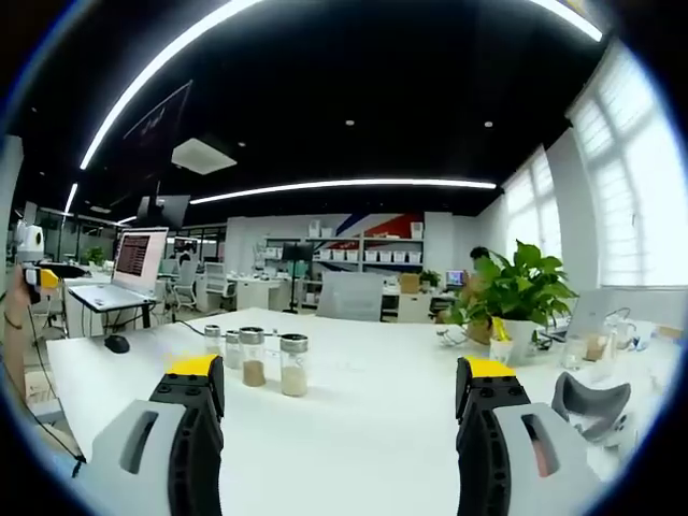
estimated depth of the potted plant at (x=516, y=301):
19.3 inches.
the potted plant at (x=516, y=301) to the brown-filled bottle at (x=254, y=357) dist:
26.8 inches.
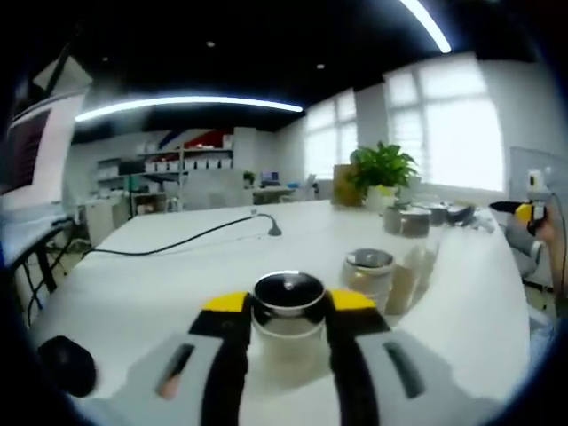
estimated depth of the microphone at (x=274, y=230):
19.6 inches.
the microphone at (x=274, y=230) to the white table at (x=142, y=284) dist:
14.0 inches.
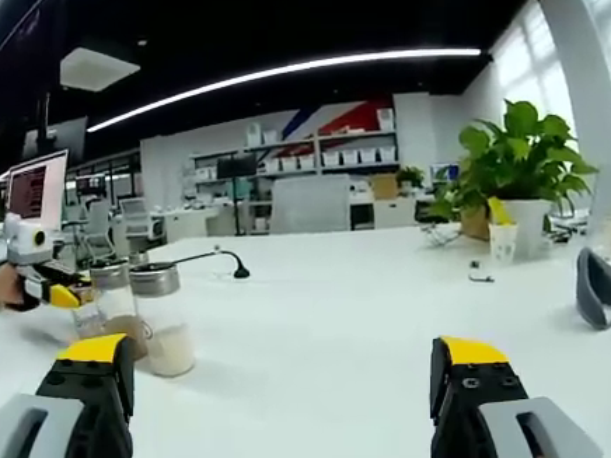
estimated depth of the long white table at (x=316, y=335):
14.6 inches.
the long white table at (x=316, y=335) to point (x=255, y=114) dist:
220.0 inches.
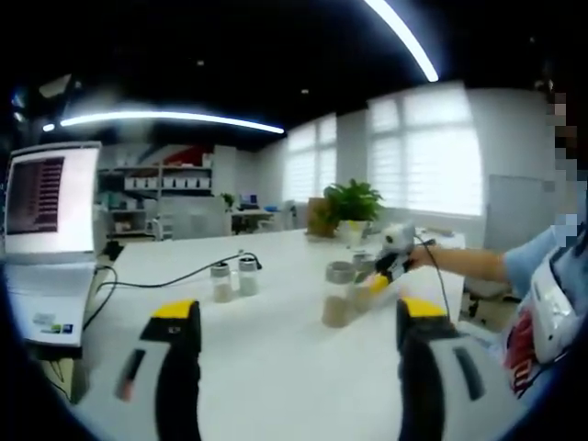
estimated depth of the potted plant at (x=350, y=206):
41.3 inches.
the potted plant at (x=350, y=206) to point (x=285, y=184) dist:
142.5 inches.
